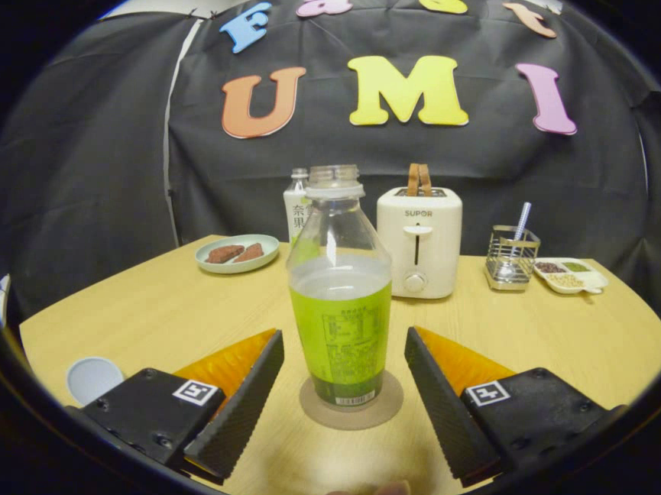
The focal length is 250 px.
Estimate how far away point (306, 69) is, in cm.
58.0
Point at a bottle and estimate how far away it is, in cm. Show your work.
Pixel: (339, 273)
Opposite edges: (289, 286), (390, 286)
Size in the image = 390 - 289 = 101 px
Real size ≈ 5.8 cm
Distance from the camera = focal length * real size / size in the image = 250 * 5.8 / 101 = 14.4 cm
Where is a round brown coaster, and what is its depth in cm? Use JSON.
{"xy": [377, 415], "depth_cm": 16.3}
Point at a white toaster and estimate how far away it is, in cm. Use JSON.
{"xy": [418, 220], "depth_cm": 34.3}
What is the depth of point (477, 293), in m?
0.382
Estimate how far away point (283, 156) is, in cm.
67.2
